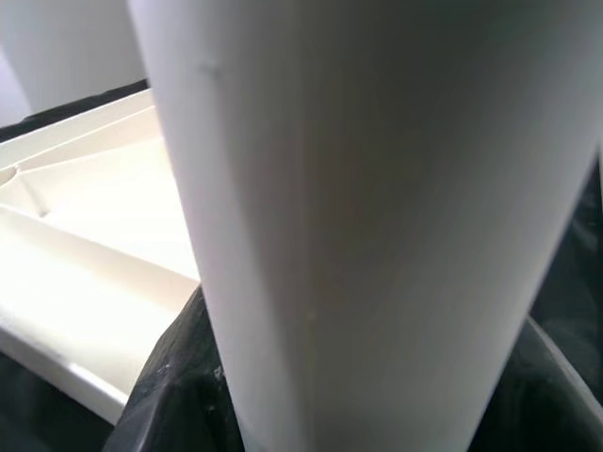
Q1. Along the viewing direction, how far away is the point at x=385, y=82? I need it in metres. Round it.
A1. Roughly 0.04 metres.

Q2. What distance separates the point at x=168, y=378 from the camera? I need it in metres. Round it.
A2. Roughly 0.06 metres.

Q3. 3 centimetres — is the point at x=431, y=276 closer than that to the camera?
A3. No.

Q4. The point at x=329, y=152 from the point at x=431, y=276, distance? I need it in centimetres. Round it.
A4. Roughly 2 centimetres.

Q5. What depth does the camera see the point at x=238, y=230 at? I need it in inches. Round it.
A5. Roughly 2 inches.

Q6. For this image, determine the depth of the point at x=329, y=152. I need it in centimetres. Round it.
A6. Roughly 5 centimetres.

